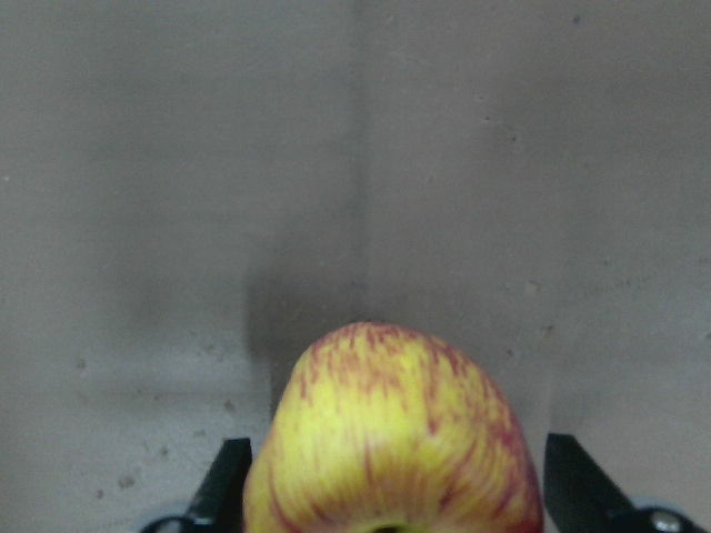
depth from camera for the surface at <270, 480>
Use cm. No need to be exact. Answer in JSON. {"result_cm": 10}
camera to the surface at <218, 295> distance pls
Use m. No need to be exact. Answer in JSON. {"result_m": 0.16}
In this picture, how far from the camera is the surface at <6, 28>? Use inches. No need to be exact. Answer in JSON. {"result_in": 6}
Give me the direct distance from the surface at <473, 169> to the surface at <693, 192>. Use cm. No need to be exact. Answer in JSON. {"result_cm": 7}
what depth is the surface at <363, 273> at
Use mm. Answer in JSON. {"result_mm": 155}
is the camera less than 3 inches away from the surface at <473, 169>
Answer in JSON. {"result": false}
